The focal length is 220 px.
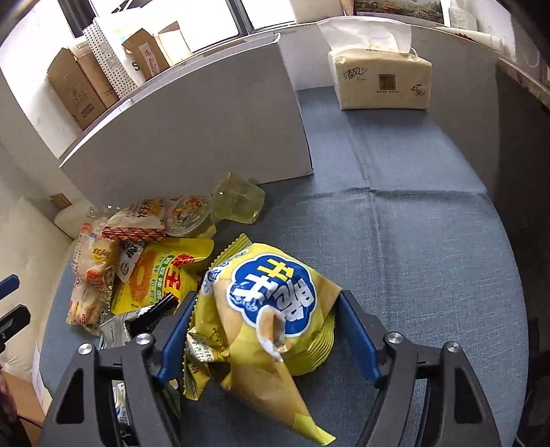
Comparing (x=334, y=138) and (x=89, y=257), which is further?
(x=334, y=138)

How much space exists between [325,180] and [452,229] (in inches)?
4.51

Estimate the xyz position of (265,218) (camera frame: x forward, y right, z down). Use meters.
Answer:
(0.176, -0.007, -0.004)

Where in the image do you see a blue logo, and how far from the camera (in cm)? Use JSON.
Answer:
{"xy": [268, 300], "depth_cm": 7.9}

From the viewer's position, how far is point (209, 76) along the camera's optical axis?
0.12m

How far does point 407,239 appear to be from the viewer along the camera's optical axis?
13.1cm

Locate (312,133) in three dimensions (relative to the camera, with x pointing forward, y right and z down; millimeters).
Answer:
(238, 44, -105)

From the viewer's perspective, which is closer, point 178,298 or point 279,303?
point 279,303

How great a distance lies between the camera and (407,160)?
0.576ft

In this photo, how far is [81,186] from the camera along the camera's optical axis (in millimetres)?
193

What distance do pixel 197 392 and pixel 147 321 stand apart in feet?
0.16

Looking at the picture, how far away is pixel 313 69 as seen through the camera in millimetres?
320

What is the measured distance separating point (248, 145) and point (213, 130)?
0.03 meters

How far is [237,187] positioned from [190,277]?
0.247ft

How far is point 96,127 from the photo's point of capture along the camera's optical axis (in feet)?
0.75

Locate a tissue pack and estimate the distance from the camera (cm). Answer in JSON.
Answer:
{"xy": [382, 79], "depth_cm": 20.8}

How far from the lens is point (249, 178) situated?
0.20 m

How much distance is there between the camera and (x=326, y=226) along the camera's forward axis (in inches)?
6.16

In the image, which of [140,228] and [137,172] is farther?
[137,172]
